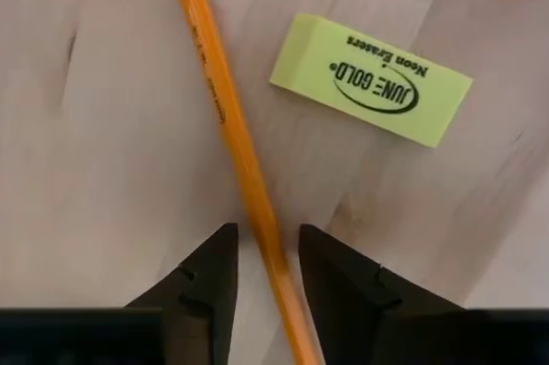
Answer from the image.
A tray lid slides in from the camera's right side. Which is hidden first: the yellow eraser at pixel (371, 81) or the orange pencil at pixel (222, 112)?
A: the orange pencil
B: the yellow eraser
B
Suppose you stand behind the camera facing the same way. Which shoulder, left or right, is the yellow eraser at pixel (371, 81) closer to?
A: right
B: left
A
